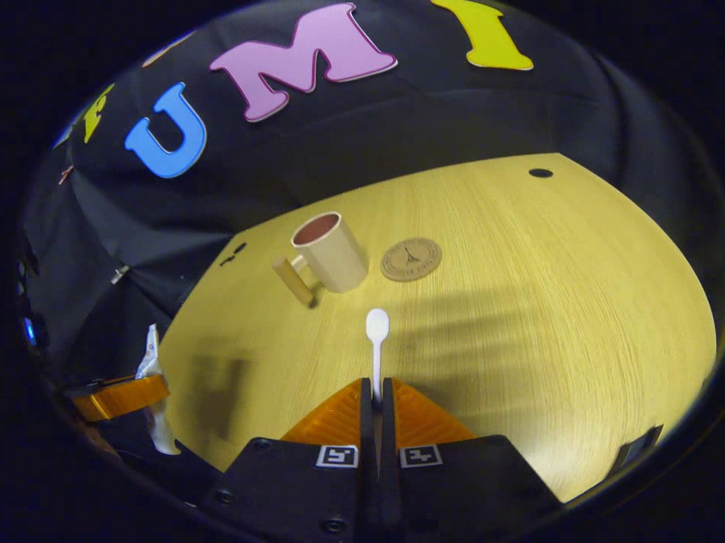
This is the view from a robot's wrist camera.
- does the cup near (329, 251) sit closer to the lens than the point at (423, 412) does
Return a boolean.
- False
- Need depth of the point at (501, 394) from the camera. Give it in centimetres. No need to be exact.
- Approx. 15 cm.
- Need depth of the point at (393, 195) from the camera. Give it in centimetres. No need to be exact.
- Approx. 52 cm.
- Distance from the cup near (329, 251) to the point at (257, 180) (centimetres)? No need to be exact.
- Approx. 46 cm.
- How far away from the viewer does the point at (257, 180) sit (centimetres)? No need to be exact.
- Approx. 59 cm.
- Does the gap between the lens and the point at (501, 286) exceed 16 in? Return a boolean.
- False
